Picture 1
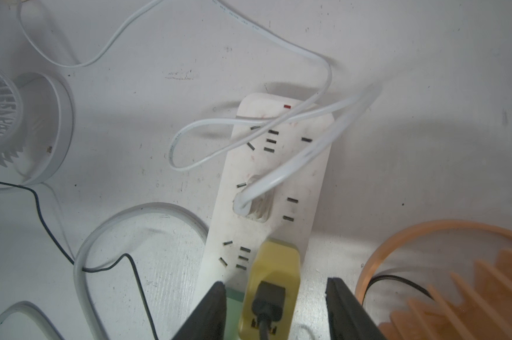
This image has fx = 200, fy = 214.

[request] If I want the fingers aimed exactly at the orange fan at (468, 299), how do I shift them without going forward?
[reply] Right: 13.5 cm; down: 3.9 cm.
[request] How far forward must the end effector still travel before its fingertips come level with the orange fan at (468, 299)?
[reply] Around 1.9 cm.
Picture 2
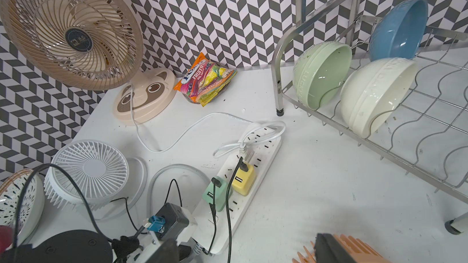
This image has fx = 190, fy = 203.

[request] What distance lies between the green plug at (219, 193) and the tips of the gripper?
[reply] Around 25.2 cm.
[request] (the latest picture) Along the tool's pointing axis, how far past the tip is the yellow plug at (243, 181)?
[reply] Around 19.4 cm.
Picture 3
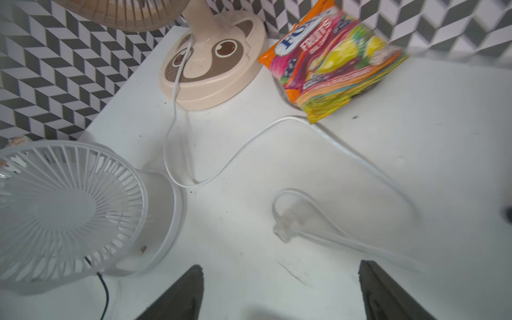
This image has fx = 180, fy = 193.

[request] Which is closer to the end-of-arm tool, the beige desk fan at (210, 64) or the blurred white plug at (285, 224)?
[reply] The blurred white plug.
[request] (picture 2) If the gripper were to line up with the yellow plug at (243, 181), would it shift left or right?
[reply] Right.
